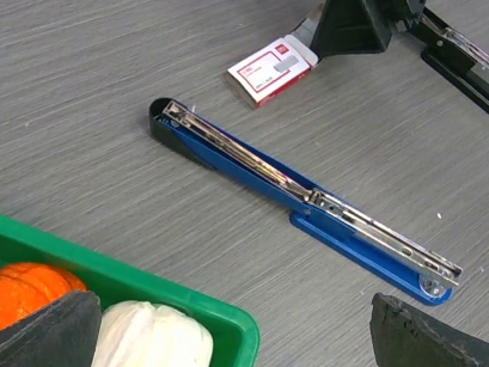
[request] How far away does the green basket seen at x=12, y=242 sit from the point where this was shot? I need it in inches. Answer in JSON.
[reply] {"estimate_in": 10.5}
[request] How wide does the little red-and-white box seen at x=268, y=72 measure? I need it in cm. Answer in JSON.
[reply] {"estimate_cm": 4.1}
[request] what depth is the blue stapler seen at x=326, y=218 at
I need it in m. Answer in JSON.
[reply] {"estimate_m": 0.370}
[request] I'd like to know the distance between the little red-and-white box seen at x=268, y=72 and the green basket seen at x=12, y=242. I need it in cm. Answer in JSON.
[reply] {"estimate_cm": 25.6}
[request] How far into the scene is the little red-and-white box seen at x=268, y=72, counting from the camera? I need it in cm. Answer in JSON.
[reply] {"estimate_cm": 40.8}
